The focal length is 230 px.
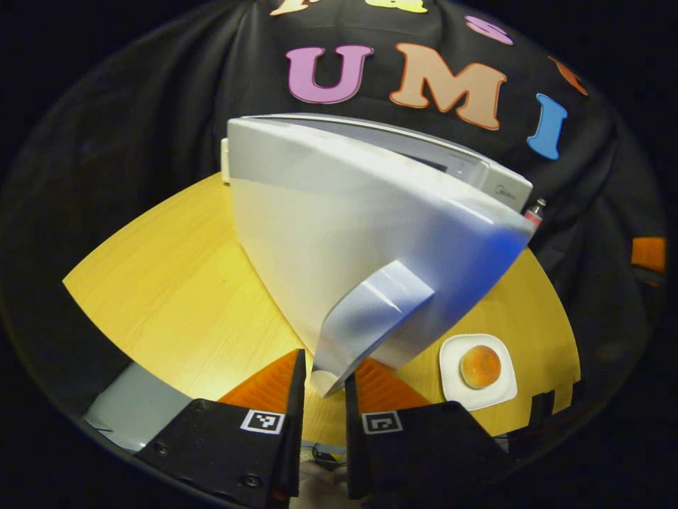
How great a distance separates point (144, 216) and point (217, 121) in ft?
1.89

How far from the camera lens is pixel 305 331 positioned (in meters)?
0.22

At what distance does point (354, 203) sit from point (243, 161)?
0.18 metres

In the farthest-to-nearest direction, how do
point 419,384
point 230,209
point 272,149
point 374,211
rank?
point 230,209 > point 419,384 > point 272,149 > point 374,211

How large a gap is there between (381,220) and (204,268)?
0.34 meters

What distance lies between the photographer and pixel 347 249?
115 millimetres

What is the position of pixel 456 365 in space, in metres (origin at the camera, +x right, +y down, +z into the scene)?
(0.161, 0.168, 0.241)

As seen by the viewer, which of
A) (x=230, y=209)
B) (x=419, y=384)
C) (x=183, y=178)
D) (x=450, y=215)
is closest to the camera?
(x=450, y=215)

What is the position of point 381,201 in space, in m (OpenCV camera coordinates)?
(0.017, -0.024, 0.087)

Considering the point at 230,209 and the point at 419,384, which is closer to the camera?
the point at 419,384

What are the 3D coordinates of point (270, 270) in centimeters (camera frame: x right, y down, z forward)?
(-7.5, 2.0, 24.0)

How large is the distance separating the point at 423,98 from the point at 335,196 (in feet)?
2.21

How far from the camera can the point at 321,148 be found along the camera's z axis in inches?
4.13

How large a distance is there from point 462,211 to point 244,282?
314 millimetres

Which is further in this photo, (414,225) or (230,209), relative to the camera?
(230,209)

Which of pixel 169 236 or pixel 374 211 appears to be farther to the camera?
pixel 169 236

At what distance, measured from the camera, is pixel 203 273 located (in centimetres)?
31.3

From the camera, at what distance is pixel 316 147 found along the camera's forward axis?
108 mm

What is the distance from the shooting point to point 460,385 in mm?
213

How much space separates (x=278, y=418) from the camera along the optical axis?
0.06 m

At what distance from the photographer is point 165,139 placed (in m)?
0.53

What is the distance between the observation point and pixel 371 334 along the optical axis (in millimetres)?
75

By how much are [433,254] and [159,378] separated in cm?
30.9
